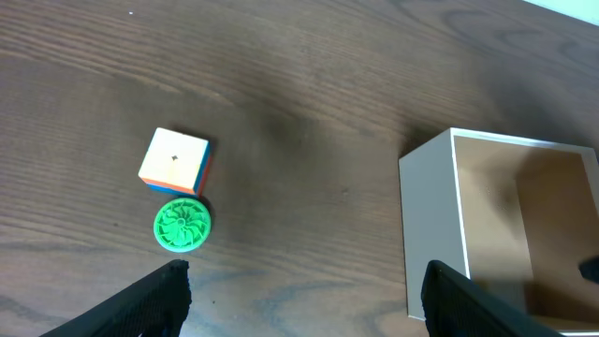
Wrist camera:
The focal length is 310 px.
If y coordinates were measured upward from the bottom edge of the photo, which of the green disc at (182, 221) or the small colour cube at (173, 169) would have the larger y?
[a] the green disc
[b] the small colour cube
[b]
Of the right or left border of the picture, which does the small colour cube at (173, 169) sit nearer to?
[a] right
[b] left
[b]
